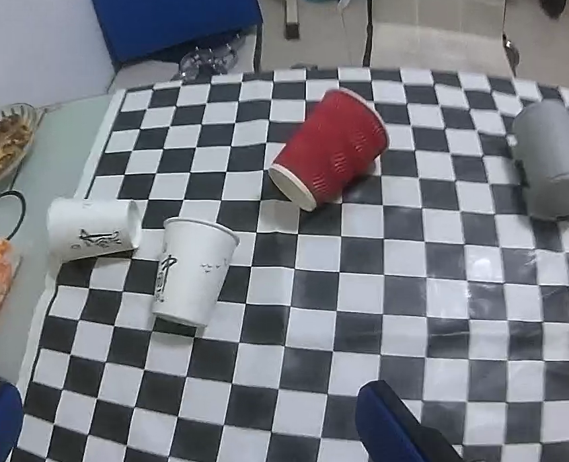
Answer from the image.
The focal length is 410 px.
### Range to the checkered tablecloth at pixel 252,446?
33.6 cm.

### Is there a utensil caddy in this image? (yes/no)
No.

### Locate the red cup and estimate the distance from the camera (cm).
333,157, 40.7 cm

### Tell me by how much the point at 345,0 is farther from the camera than the point at 372,18.
81.2 cm.

### What distance is the point at 224,292 from the camera at?
41.3 cm.

